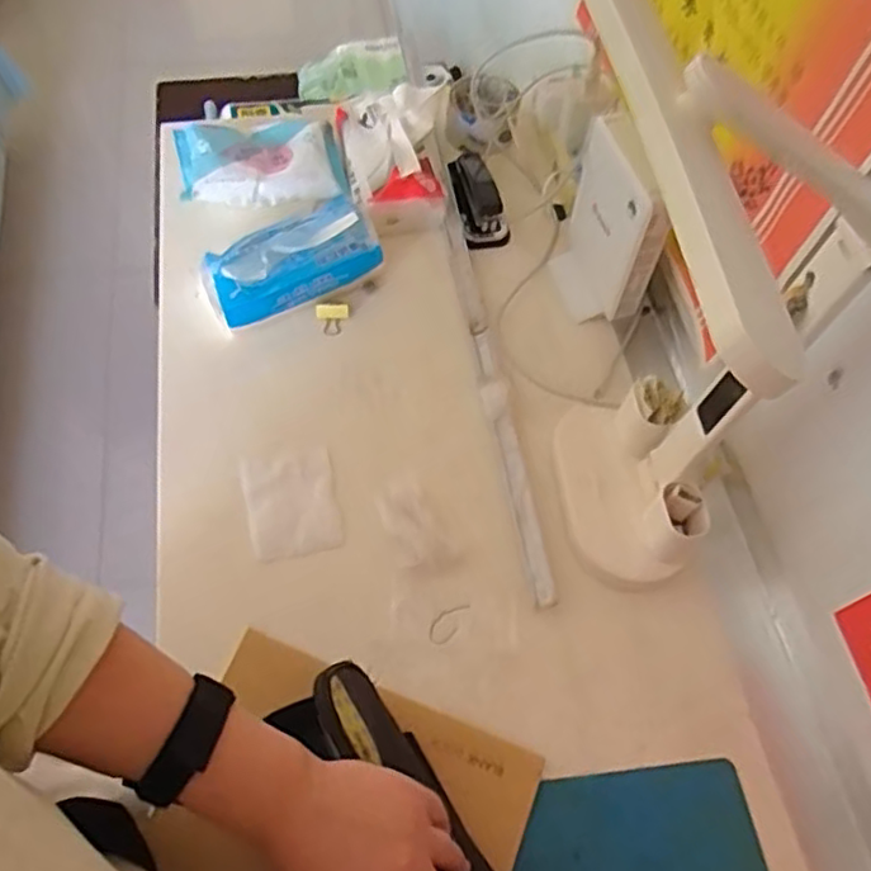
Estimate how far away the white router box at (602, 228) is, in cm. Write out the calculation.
Edge pixels: (630, 120), (575, 320)
Physical span ≈ 19.3 cm
Span in pixels = sqrt((630 - 575)^2 + (320 - 120)^2) = 207 px
Focal length ≈ 760 px
Depth = focal length * physical span / span in pixels = 760 * 19.3 / 207 = 70.9 cm
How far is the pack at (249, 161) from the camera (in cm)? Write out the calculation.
Edge pixels: (178, 168), (340, 157)
Physical span ≈ 17.7 cm
Span in pixels = sqrt((340 - 178)^2 + (168 - 157)^2) = 162 px
Depth = focal length * physical span / span in pixels = 760 * 17.7 / 162 = 83.0 cm
